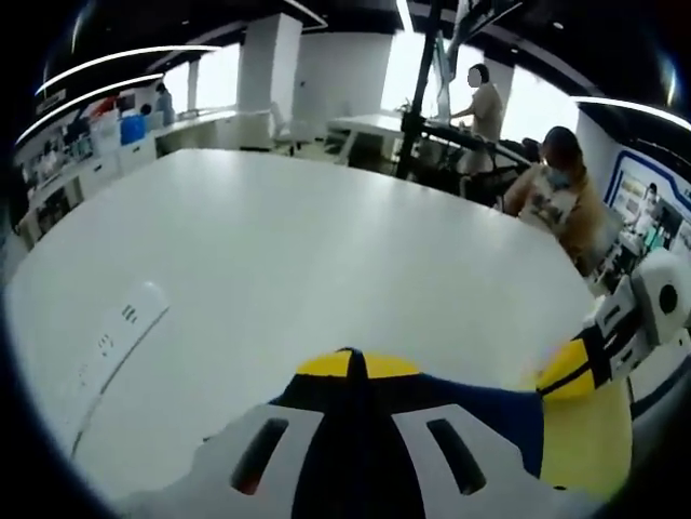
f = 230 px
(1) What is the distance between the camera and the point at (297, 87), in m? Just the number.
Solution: 3.327
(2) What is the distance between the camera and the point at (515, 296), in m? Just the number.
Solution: 0.218
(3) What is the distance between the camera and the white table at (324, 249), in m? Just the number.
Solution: 0.237
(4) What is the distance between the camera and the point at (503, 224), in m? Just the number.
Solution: 0.382
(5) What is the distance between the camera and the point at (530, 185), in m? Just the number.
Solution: 0.801
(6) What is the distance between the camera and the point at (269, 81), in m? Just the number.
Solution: 2.601
